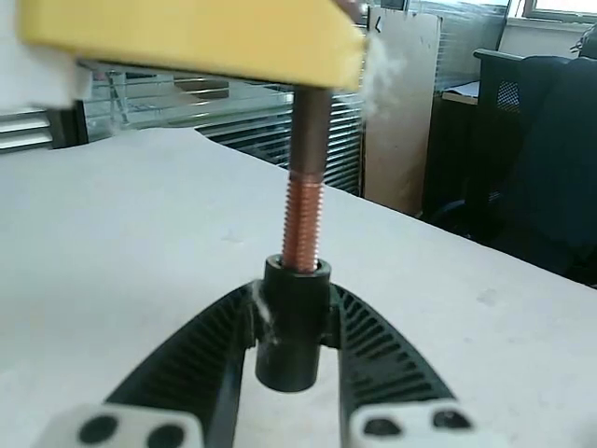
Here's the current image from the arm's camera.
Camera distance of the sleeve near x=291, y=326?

About 12.3 cm

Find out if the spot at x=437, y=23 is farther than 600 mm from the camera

Yes

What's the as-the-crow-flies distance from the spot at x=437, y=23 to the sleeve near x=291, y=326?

About 135.6 cm

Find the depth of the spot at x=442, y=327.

About 33.5 cm

